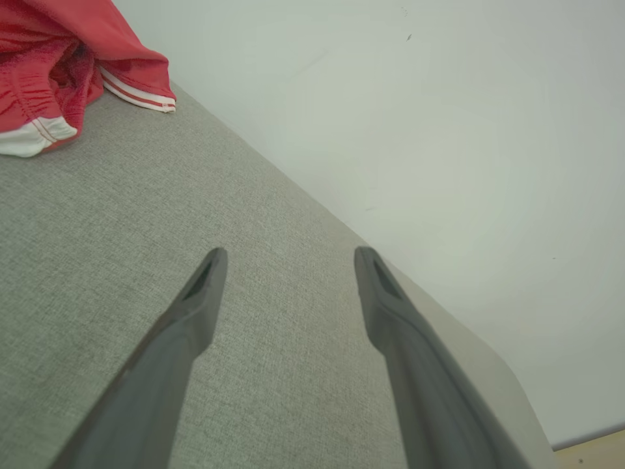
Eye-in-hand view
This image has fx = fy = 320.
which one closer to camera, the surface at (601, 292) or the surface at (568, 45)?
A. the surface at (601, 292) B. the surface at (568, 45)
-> B.
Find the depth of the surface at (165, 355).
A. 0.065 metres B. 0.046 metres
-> A.
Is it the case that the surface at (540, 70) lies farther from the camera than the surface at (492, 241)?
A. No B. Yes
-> A.
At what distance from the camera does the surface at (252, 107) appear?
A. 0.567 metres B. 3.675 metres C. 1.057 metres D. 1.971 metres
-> A.
